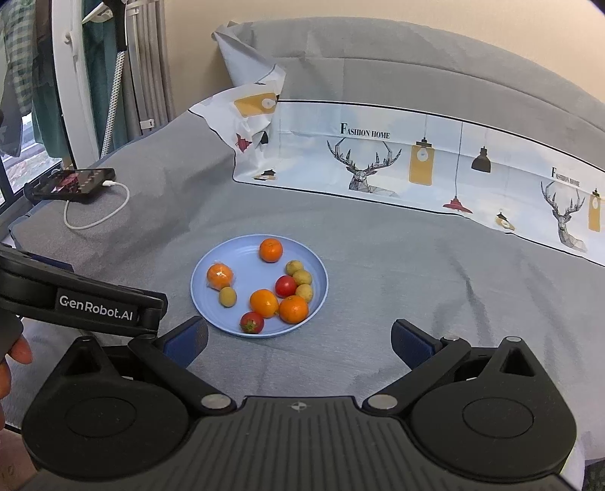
- Please tell me the depth of the spot at pixel 495,125 as seen from the camera. Roughly is fine.
- around 54 cm
- Check: the spot at pixel 519,320 nearer than 73 cm to camera?
- yep
- What distance is the spot at pixel 223,177 from the camera at? Roughly is fine.
- around 60 cm
- For the spot at pixel 473,332 and the spot at pixel 204,67, which is farther from the camera?
- the spot at pixel 204,67
- What is the true 3D distance from the spot at pixel 236,287 to the spot at pixel 519,320? Roughly is fine.
- around 46 cm
- How far is the spot at pixel 225,255 from me, looking through this camera? Roughly is fine.
- around 45 cm
- Quick one: depth of the spot at pixel 236,287? Roughly is fine.
- around 41 cm
